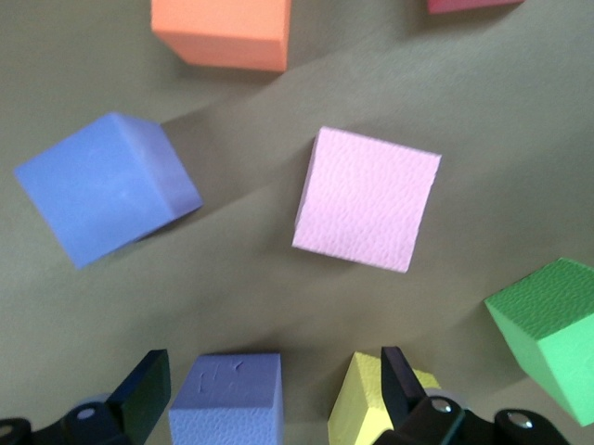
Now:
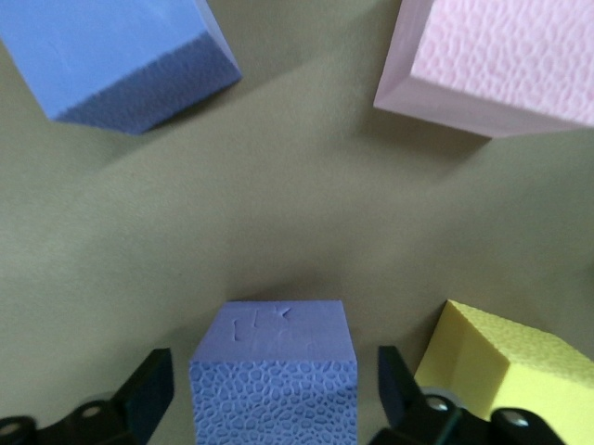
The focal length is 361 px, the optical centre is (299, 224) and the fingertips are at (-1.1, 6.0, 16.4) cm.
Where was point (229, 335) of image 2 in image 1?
[197, 387]
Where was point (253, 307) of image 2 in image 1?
[217, 361]
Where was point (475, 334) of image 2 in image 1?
[360, 382]
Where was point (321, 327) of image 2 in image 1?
[258, 379]
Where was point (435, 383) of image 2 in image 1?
[342, 415]
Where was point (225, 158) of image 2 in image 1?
[192, 260]
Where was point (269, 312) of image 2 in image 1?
[227, 366]
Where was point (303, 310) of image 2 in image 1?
[250, 363]
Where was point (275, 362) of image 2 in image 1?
[222, 409]
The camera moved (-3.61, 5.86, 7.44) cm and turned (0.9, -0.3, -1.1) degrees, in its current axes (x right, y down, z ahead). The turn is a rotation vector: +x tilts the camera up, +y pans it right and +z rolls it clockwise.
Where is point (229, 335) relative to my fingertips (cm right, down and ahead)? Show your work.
Same point in image 1: (197, 387)
Lens distortion: small
Without the rotation = (197, 387) rotated by (-0.9, 0.3, 1.1) degrees = (195, 392)
Disparity in y = 392 − 335 = 57 px
Pixels from centre = 392 − 224 = 168 px
Depth = (focal length × move down − pixels from centre × move ahead) / disparity = (361 × 5.86 − 168 × 7.44) / 57 = (2115.46 − 1249.92) / 57 = 865.54 / 57 = 15.2 cm
Right of the camera = (x − centre x) × depth / focal length = (229 − 299) × 15.2 / 361 = -2.9 cm
Down from the camera = (y − centre y) × depth / focal length = (335 − 224) × 15.2 / 361 = 4.7 cm
From the fingertips = (right, down, depth) − fingertips = (-2.9, 4.7, 15.2) − (-1.1, 6.0, 16.4) = (-1.8, -1.3, -1.2) cm
If I closed now, would that point be between the fingertips? maybe
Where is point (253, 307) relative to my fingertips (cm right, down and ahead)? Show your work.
Same point in image 1: (217, 361)
Lens distortion: small
Without the rotation = (217, 361) rotated by (-0.9, 0.3, 1.1) degrees = (216, 366)
Disparity in y = 366 − 307 = 59 px
Pixels from centre = 366 − 224 = 142 px
Depth = (focal length × move down − pixels from centre × move ahead) / disparity = (361 × 5.86 − 142 × 7.44) / 59 = (2115.46 − 1056.48) / 59 = 1058.98 / 59 = 17.9 cm
Right of the camera = (x − centre x) × depth / focal length = (253 − 299) × 17.9 / 361 = -2.3 cm
Down from the camera = (y − centre y) × depth / focal length = (307 − 224) × 17.9 / 361 = 4.1 cm
From the fingertips = (right, down, depth) − fingertips = (-2.3, 4.1, 17.9) − (-1.1, 6.0, 16.4) = (-1.2, -1.9, 1.5) cm
If I closed now, would that point be between the fingertips? no
